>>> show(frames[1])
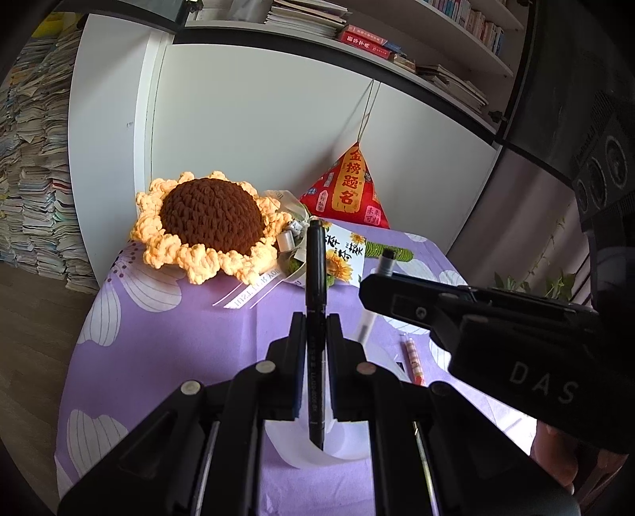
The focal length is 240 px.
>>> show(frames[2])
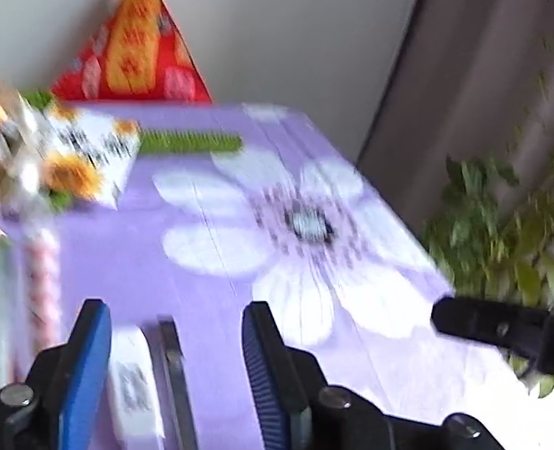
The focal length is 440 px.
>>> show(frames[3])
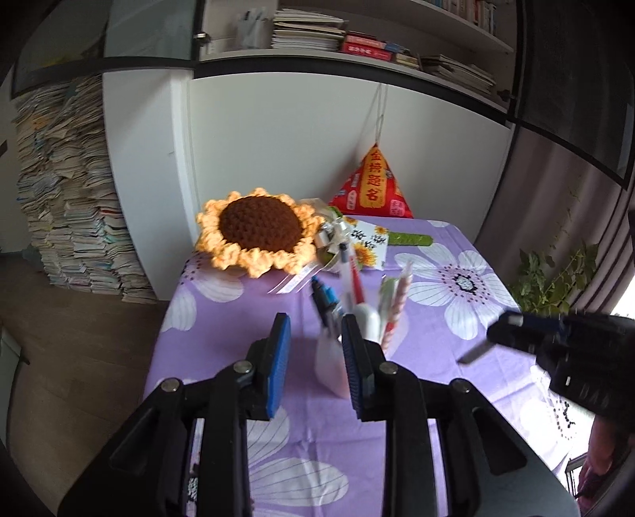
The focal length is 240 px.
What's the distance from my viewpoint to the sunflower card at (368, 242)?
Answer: 398 mm
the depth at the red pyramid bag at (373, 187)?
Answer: 557 mm
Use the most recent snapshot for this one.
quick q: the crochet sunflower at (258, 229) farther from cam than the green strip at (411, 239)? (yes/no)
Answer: No
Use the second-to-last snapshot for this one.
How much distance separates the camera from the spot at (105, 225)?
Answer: 312 mm
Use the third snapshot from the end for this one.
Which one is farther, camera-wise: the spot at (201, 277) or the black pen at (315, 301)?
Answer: The spot at (201, 277)
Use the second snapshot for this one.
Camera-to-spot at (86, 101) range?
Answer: 447 mm
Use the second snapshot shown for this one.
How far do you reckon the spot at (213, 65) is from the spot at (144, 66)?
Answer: 226 mm
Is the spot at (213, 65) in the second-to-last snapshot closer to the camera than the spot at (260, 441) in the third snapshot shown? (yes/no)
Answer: No
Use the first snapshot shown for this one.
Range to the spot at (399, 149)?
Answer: 591 mm
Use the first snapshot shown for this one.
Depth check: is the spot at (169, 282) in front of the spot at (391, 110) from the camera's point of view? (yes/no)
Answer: Yes
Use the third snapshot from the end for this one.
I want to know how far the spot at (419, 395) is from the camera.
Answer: 66 mm
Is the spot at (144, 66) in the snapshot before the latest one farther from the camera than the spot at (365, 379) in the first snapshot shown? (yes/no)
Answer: Yes
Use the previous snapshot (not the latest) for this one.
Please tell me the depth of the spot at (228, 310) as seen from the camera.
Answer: 291 mm
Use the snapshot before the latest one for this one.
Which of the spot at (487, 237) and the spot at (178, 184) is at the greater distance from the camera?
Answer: The spot at (487, 237)
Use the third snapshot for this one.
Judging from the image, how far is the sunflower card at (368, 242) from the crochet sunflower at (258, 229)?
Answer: 178 mm
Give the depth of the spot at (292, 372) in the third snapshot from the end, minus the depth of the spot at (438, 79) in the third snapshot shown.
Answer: -426 mm
